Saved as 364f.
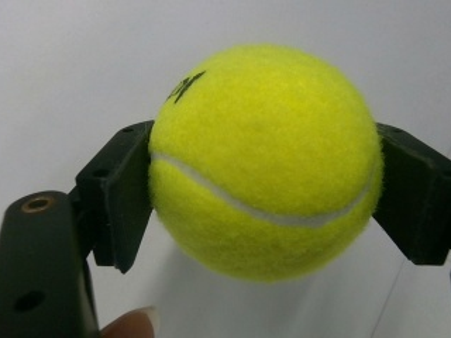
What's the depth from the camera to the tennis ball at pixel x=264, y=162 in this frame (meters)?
0.073 metres
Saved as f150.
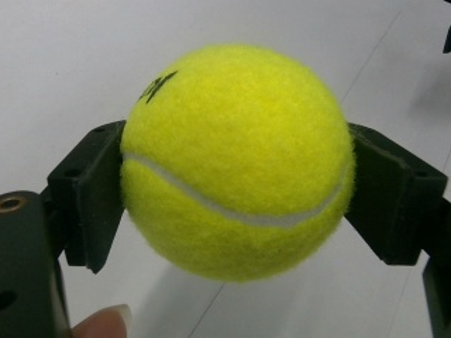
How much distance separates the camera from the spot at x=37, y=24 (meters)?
0.249 metres
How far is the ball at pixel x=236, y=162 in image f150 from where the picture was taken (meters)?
0.073 metres
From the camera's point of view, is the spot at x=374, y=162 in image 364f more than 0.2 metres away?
no
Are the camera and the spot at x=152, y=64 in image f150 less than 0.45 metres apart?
yes
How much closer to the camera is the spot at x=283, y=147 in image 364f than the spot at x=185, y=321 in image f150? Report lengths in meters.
0.090 metres
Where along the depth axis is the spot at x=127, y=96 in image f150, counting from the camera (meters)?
0.227 metres
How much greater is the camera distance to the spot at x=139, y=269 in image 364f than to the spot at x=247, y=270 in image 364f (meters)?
0.070 metres
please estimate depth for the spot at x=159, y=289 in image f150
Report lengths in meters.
0.168 metres
